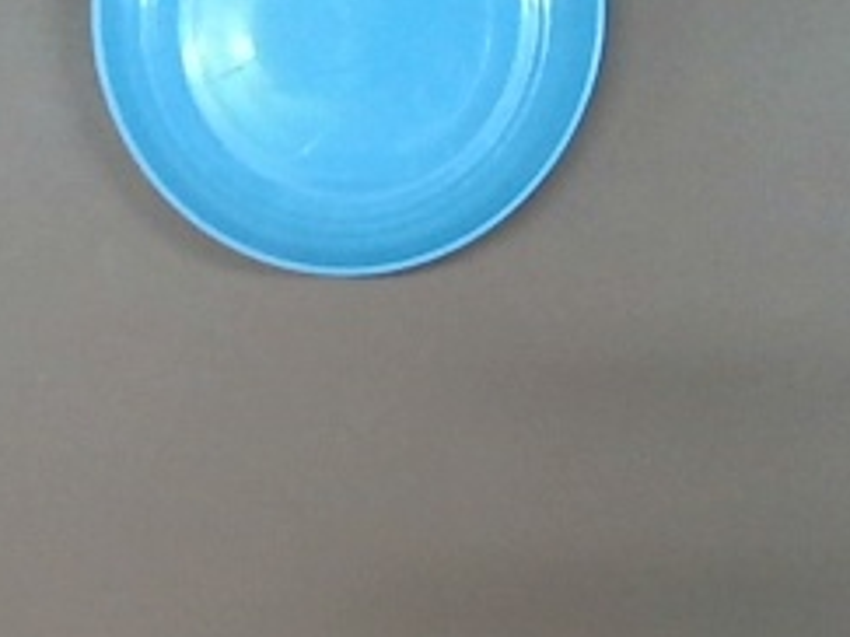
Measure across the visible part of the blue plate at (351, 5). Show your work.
Physical span ≈ 20.2 cm
Edges: (92, 7), (606, 7)
Span in pixels = 606 - 92 = 514 px
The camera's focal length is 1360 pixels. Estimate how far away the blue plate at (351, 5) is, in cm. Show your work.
Depth = focal length · physical span / span in pixels = 1360 · 20.2 / 514 = 53.4 cm
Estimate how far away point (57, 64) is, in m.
0.56
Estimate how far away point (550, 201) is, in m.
0.57
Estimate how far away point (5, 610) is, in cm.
61.2
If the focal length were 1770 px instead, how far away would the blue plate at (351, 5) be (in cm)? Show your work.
Depth = focal length · physical span / span in pixels = 1770 · 20.2 / 514 = 69.6 cm
